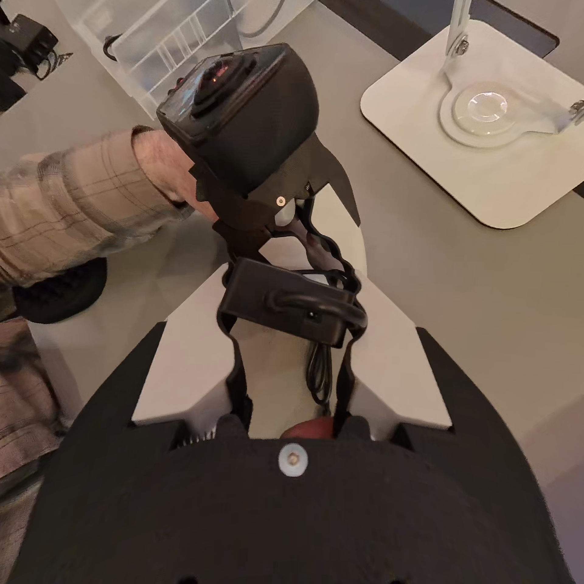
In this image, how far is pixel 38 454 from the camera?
228mm

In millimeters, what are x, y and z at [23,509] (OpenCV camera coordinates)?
(-229, 186, 209)

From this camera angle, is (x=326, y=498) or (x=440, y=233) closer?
(x=326, y=498)

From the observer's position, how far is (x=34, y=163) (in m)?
0.223

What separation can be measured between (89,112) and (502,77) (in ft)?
1.800

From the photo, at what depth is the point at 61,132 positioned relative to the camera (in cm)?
38.0

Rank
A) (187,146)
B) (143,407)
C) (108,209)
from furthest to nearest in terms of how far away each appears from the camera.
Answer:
(108,209) > (187,146) > (143,407)

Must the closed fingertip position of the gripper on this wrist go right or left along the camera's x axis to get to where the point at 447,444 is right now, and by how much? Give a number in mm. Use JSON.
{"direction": "right", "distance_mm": 35}

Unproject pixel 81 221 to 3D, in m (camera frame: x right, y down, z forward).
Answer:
(-0.191, -0.064, 0.223)

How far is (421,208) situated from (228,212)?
8.14 inches

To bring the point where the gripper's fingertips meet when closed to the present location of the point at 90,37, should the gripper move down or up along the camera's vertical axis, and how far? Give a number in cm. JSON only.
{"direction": "up", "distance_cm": 32.9}

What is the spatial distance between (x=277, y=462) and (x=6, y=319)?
53.3cm

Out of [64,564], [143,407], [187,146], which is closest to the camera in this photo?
[64,564]

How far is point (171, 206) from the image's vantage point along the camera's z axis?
21.5 centimetres

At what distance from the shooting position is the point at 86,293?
299 mm

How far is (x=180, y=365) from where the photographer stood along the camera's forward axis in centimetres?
7.4

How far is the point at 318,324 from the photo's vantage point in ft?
0.274

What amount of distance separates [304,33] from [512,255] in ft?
1.240

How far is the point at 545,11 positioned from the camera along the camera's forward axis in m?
0.271

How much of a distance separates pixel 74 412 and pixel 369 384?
37.2cm

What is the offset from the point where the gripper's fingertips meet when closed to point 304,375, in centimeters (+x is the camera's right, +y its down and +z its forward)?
(1.2, 9.9, 9.5)

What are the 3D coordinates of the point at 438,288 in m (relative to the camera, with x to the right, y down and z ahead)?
(0.143, -0.003, 0.239)

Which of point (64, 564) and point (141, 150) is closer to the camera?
point (64, 564)

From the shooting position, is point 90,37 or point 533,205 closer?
point 533,205

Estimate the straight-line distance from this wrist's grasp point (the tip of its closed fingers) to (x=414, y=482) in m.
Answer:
0.120

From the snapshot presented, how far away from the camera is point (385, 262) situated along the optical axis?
9.98 inches

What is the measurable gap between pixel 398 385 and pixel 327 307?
31 millimetres
